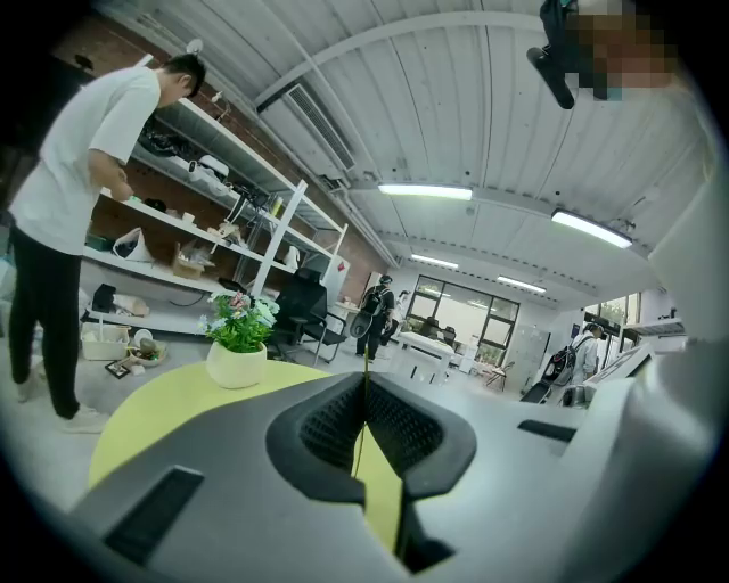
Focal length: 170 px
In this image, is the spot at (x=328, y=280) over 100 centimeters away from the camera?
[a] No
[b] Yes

b

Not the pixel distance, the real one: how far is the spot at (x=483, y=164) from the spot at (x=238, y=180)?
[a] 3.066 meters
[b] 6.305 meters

a

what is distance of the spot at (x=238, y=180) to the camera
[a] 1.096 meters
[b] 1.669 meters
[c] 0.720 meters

b

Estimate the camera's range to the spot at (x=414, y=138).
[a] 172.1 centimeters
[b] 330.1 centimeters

a

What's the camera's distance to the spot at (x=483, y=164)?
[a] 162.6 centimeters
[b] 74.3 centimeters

a

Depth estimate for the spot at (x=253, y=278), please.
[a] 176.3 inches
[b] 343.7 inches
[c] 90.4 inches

c

